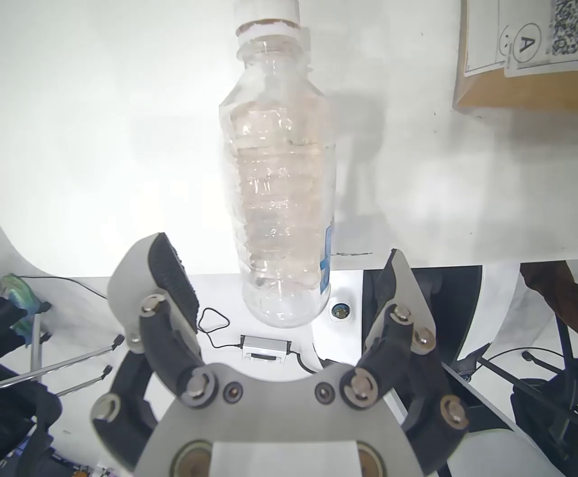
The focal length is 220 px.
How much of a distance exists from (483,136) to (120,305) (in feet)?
0.76

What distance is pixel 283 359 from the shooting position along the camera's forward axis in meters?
1.20

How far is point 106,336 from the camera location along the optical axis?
1.31 meters

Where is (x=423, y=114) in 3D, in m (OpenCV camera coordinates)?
(0.091, -0.081, 0.134)

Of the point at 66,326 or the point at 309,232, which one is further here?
the point at 66,326

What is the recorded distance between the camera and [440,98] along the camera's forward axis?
12.8cm

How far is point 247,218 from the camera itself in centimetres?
12.0

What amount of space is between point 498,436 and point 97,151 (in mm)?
680

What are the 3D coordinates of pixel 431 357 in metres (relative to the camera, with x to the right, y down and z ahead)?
(0.057, 0.045, 0.079)

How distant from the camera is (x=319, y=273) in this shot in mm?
136

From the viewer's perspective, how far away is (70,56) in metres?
0.13

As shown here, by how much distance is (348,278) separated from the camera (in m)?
0.54

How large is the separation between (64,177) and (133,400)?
199 millimetres

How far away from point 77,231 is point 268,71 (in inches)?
8.93

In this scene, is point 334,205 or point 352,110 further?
point 334,205

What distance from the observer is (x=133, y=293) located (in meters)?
0.09

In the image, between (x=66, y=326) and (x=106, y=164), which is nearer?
(x=106, y=164)
